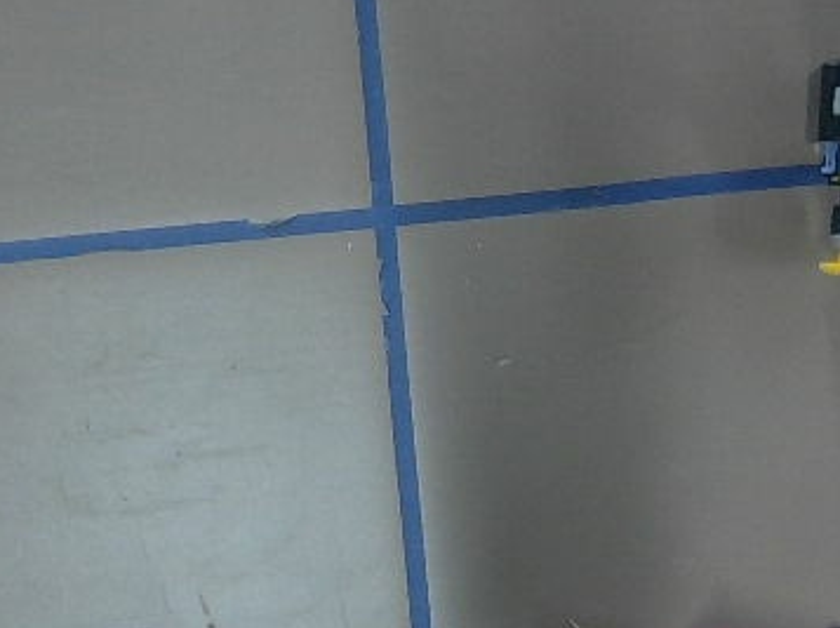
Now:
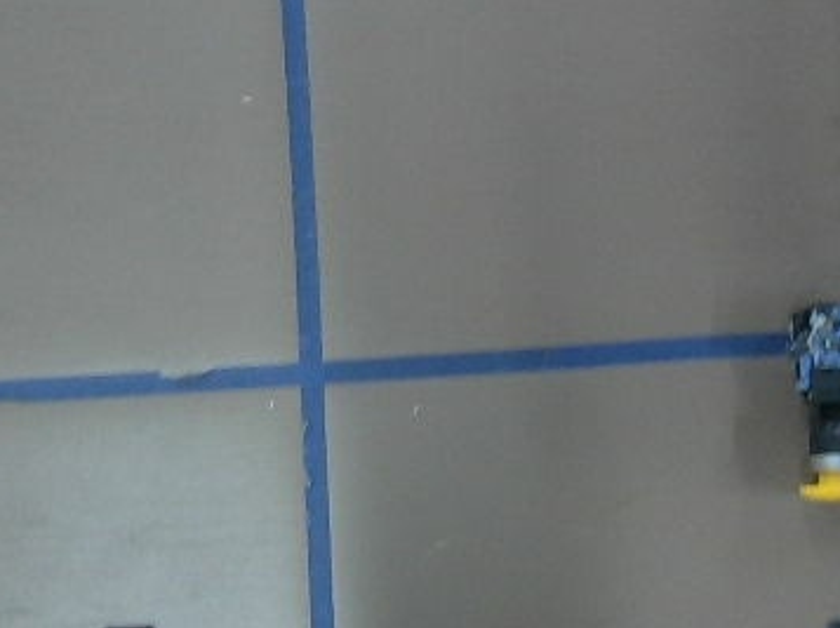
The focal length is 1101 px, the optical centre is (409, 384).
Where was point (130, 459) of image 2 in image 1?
[227, 297]
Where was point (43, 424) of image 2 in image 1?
[148, 269]
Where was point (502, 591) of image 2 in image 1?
[558, 400]
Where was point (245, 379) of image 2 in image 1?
[325, 221]
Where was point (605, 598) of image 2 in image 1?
[649, 402]
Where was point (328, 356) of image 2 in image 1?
[398, 200]
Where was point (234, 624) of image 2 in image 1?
[326, 437]
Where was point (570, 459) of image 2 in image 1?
[616, 282]
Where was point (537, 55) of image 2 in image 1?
out of view
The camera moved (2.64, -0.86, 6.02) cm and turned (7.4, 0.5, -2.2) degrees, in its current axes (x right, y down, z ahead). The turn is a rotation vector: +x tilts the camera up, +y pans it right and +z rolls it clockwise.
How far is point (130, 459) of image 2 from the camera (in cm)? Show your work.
In image 1: (227, 297)
Lens distortion: small
Without the rotation = (227, 297) rotated by (-7.4, -0.5, 2.2) degrees = (218, 432)
Shift in x = 218 - 130 = 88 px
Pixels from centre = 218 - 409 = -191 px
Depth = (focal length * move right - pixels from centre * move ahead) / shift = (1101 * 2.64 - (-191) * 6.02) / 88 = (2906.64 - (-1149.82)) / 88 = 4056.46 / 88 = 46.1 cm
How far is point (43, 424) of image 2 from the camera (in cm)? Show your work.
In image 1: (148, 269)
Lens distortion: small
Without the rotation = (148, 269) rotated by (-7.4, -0.5, 2.2) degrees = (141, 401)
Shift in x = 141 - 43 = 98 px
Pixels from centre = 141 - 409 = -268 px
Depth = (focal length * move right - pixels from centre * move ahead) / shift = (1101 * 2.64 - (-268) * 6.02) / 98 = (2906.64 - (-1613.36)) / 98 = 4520 / 98 = 46.1 cm
